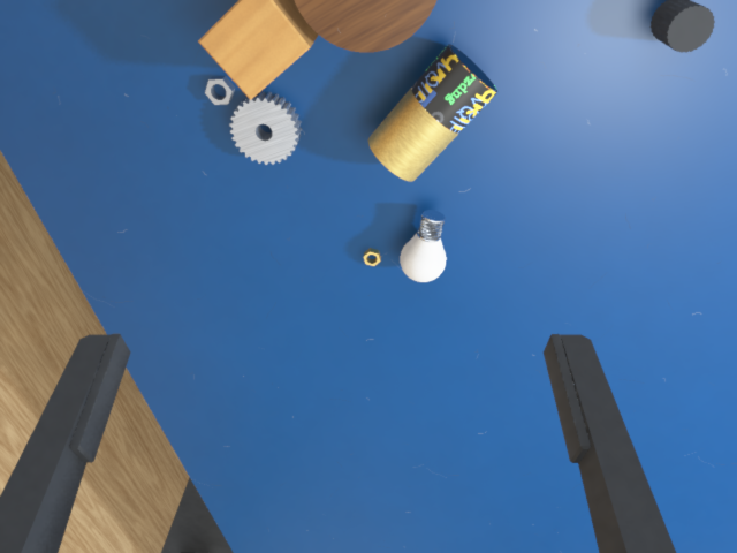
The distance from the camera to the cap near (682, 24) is 0.24 meters.
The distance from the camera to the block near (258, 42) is 0.23 meters.
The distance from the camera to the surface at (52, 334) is 0.73 meters.
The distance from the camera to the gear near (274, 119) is 0.29 meters.
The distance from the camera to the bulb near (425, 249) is 0.32 meters.
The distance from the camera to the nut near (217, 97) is 0.29 meters.
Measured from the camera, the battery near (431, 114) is 0.26 meters away.
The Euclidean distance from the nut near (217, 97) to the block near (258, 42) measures 0.07 meters.
